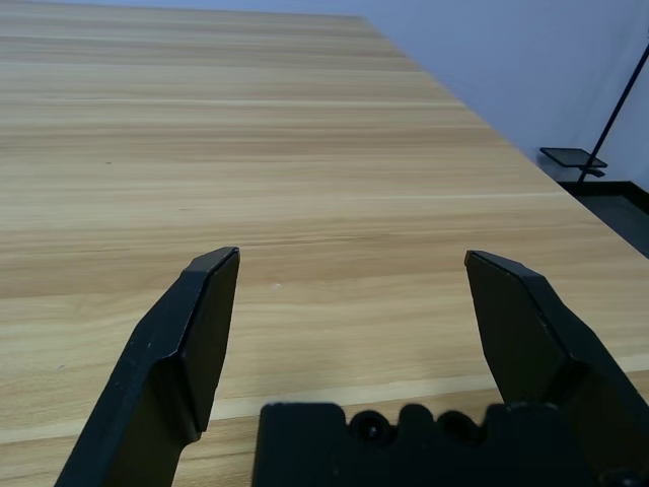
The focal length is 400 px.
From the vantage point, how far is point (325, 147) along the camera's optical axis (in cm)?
37.2

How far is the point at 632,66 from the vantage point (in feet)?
3.80

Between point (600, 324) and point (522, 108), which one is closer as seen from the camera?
point (600, 324)

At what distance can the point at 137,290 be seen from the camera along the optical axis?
0.22m

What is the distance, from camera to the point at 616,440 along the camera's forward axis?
2.62 inches

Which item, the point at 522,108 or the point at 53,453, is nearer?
the point at 53,453

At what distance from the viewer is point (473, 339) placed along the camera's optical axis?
0.653 feet

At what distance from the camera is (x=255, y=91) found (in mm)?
490

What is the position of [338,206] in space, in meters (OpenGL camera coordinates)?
(0.014, 0.026, -0.294)

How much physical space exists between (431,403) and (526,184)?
0.784ft

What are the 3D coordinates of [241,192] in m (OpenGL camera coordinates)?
(-0.059, 0.038, -0.305)

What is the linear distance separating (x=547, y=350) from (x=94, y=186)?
320mm

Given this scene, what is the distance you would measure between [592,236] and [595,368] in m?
0.25

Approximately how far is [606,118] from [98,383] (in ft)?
5.08

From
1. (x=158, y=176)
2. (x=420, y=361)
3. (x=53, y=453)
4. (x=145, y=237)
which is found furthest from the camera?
(x=158, y=176)

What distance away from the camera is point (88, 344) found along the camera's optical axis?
0.617ft

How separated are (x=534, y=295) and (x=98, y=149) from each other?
0.38 m

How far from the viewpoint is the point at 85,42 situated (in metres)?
0.57

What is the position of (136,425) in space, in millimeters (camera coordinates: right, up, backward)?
(-31, -32, -68)

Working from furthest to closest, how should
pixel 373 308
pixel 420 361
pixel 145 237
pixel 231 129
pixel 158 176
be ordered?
1. pixel 231 129
2. pixel 158 176
3. pixel 145 237
4. pixel 373 308
5. pixel 420 361

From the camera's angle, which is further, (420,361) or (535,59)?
(535,59)

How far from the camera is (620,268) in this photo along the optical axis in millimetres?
252

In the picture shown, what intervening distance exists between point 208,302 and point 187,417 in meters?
0.03
